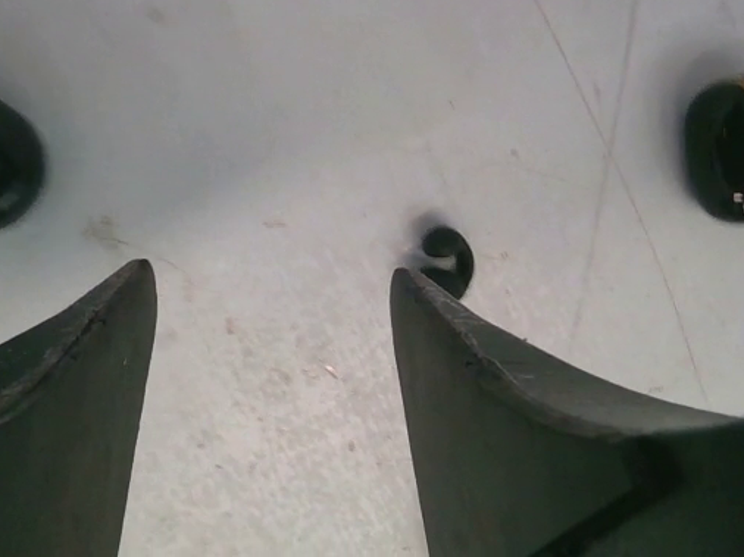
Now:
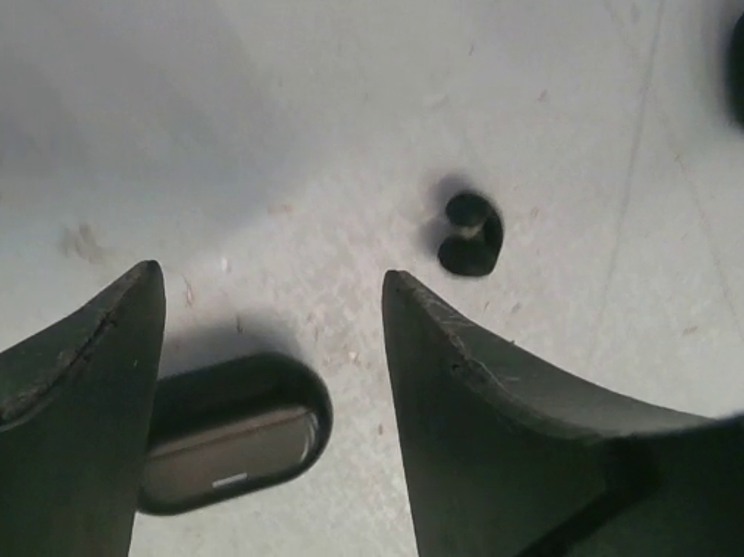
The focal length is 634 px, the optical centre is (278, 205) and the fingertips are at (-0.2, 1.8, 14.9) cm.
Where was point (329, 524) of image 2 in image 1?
[296, 537]
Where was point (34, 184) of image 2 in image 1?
[70, 177]
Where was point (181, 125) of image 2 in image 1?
[198, 142]
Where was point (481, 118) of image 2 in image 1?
[458, 166]
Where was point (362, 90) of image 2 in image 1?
[354, 130]
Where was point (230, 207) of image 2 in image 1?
[231, 216]
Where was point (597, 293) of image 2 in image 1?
[564, 341]
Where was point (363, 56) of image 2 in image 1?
[358, 102]
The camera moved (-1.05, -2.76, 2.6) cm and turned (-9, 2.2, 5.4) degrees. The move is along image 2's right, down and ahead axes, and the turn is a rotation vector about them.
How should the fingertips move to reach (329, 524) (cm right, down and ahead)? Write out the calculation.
Same point in image 1: (296, 537)
Lens distortion: small
Without the rotation = (296, 537) rotated by (9, -2.2, -5.4) degrees = (296, 417)
Disparity in y = 417 - 524 = -107 px
Pixels from centre = 417 - 205 = 212 px
Depth = (focal length * move down - pixels from centre * move ahead) / disparity = (634 * (-2.76) - 212 * 2.6) / (-107) = (-1749.84 - 551.2) / (-107) = -2301.04 / (-107) = 21.5 cm
Right of the camera = (x - centre x) * depth / focal length = (329 - 278) * 21.5 / 634 = 1.7 cm
Down from the camera = (y - centre y) * depth / focal length = (524 - 205) * 21.5 / 634 = 10.8 cm
Offset = (right, down, depth) - fingertips = (1.7, 10.8, 21.5) - (-0.2, 1.8, 14.9) = (1.9, 9.0, 6.6) cm
If I closed now, would that point be between the fingertips? no
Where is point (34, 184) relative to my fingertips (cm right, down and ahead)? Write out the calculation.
Same point in image 1: (70, 177)
Lens distortion: small
Without the rotation = (70, 177) rotated by (9, -2.2, -5.4) degrees = (32, 96)
Disparity in y = 96 - 184 = -88 px
Pixels from centre = 96 - 205 = -109 px
Depth = (focal length * move down - pixels from centre * move ahead) / disparity = (634 * (-2.76) - (-109) * 2.6) / (-88) = (-1749.84 - (-283.4)) / (-88) = -1466.44 / (-88) = 16.7 cm
Right of the camera = (x - centre x) * depth / focal length = (34 - 278) * 16.7 / 634 = -6.4 cm
Down from the camera = (y - centre y) * depth / focal length = (184 - 205) * 16.7 / 634 = -0.6 cm
Offset = (right, down, depth) - fingertips = (-6.4, -0.6, 16.7) - (-0.2, 1.8, 14.9) = (-6.2, -2.4, 1.8) cm
If I closed now, would that point be between the fingertips? no
